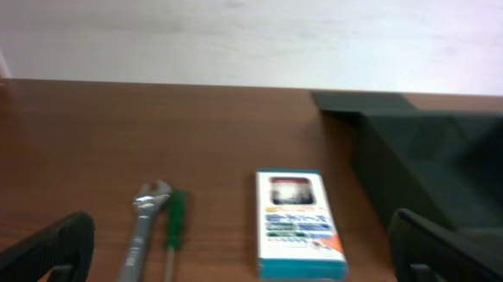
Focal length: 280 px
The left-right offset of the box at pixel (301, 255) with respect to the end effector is 1.8 inches to the right.
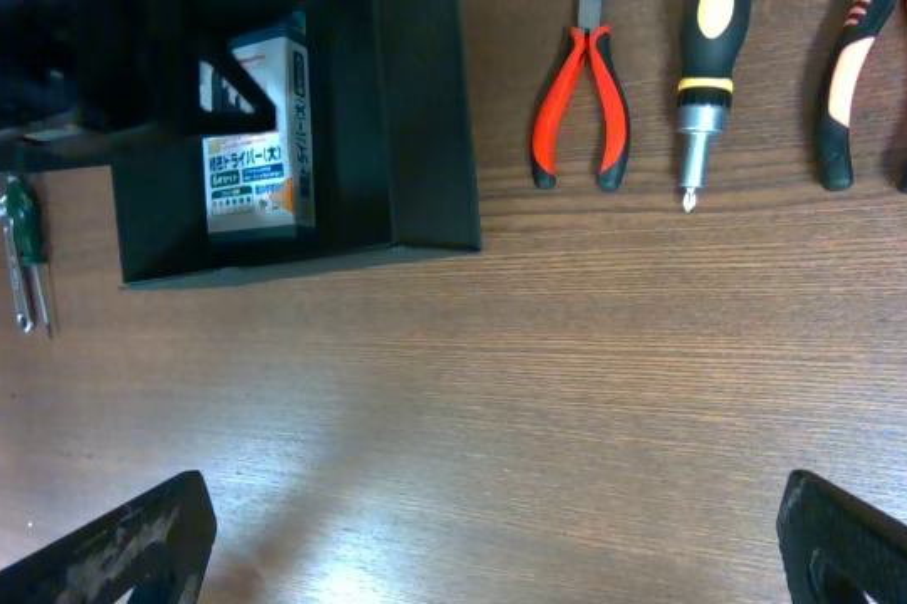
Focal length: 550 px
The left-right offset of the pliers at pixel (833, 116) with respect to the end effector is 5.6 inches to the right.
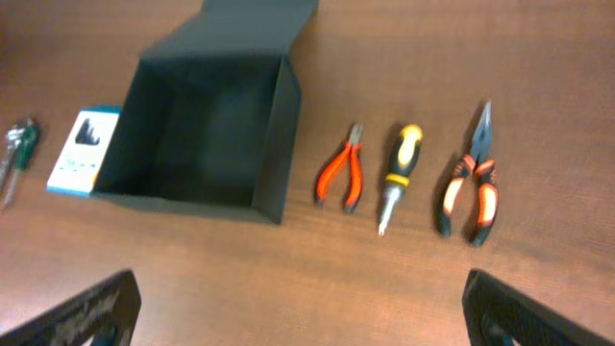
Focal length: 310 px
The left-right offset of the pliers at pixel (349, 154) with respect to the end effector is 2.1 inches to the right.
